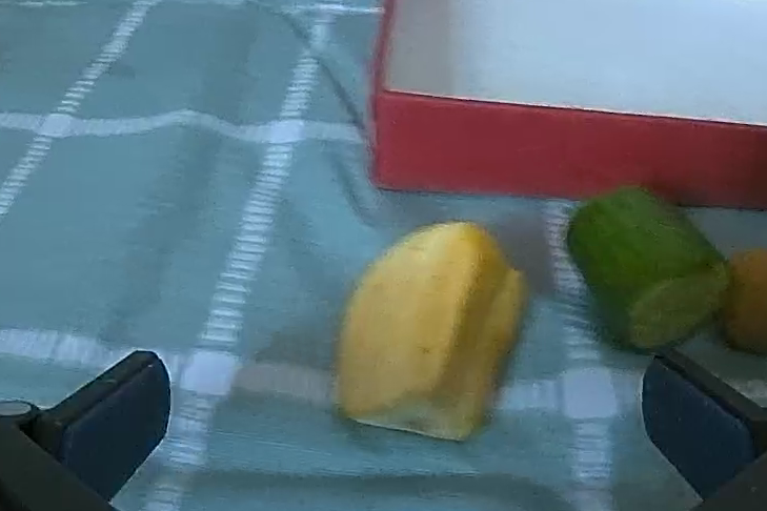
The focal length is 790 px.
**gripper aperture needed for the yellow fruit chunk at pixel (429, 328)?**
around 3.9 centimeters

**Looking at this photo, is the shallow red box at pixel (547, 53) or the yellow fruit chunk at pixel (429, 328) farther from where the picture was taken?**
the shallow red box

